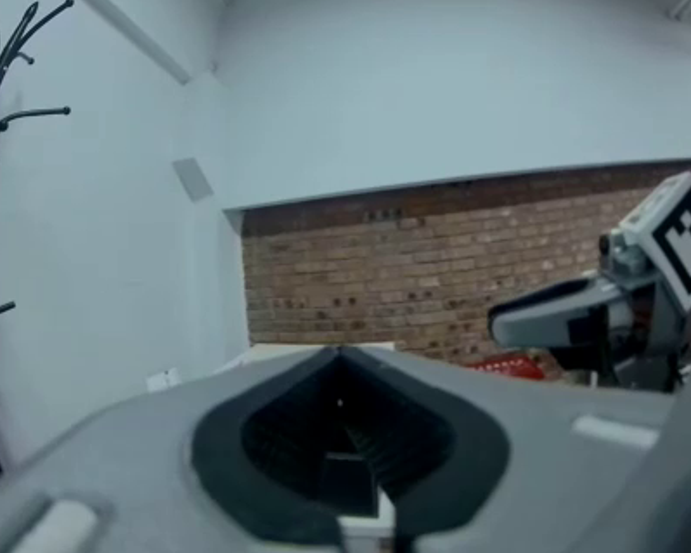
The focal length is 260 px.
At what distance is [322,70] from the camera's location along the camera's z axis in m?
1.003

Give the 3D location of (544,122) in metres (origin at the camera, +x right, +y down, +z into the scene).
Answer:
(0.932, -0.652, 0.904)

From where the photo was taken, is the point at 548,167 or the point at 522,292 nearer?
the point at 548,167

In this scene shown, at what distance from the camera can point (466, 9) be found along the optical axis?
2.857ft

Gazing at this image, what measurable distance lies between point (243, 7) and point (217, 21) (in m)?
0.200

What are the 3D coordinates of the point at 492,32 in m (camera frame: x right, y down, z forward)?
(0.789, -1.185, 0.873)

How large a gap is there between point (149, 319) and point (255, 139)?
3.002 ft

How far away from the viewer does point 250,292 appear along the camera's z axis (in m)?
1.290

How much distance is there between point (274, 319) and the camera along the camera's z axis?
1285mm

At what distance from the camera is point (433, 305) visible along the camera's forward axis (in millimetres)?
1180

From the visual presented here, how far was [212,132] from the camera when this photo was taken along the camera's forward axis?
1.004 m

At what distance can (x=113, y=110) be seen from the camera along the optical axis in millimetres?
607

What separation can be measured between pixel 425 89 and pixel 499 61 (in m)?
0.436

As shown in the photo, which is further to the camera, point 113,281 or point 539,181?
point 539,181

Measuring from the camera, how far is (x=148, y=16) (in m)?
0.567

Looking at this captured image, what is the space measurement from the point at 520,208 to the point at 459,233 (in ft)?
1.072

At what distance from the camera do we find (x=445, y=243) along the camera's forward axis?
1.150 m

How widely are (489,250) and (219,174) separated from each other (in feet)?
4.293

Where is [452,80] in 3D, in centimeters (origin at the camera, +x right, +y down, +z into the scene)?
(51.2, -86.4, 93.7)

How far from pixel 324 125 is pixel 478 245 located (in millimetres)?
888

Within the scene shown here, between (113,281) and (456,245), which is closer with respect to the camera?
(113,281)
